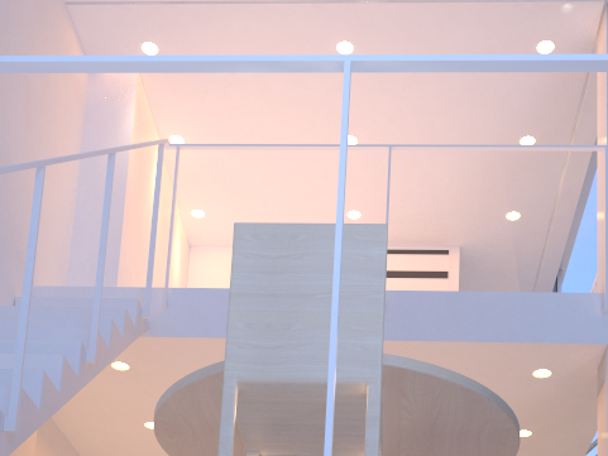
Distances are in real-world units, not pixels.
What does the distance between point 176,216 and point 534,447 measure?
1.86 meters

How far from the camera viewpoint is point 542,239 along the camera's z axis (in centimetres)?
487

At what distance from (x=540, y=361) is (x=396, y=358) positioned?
1863mm

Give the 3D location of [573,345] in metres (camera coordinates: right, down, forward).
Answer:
(0.79, 0.32, 3.18)

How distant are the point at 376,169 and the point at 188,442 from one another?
2.87 meters

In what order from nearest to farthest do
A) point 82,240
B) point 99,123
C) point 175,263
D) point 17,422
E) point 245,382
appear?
point 245,382 → point 17,422 → point 82,240 → point 99,123 → point 175,263

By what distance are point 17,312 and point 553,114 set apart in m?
2.15

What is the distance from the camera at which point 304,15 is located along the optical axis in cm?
395

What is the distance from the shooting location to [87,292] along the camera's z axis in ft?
11.1

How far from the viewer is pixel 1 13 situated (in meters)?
3.37

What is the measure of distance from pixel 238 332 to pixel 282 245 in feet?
0.42

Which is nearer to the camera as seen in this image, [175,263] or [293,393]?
[293,393]

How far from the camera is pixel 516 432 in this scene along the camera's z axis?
1.68 m

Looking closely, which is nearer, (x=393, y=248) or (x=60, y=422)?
(x=60, y=422)

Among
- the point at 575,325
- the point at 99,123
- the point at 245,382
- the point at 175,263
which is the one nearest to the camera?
the point at 245,382

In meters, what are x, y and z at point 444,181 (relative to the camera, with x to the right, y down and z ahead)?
(0.56, -0.17, 4.59)

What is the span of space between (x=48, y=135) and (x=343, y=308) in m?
2.53

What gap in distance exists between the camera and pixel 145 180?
13.9ft

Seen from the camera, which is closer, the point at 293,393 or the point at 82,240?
the point at 293,393

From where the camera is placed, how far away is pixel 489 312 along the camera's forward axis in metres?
3.25

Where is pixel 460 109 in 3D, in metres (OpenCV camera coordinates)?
(0.57, -0.39, 4.25)

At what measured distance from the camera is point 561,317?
3220 millimetres

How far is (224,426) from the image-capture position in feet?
4.14
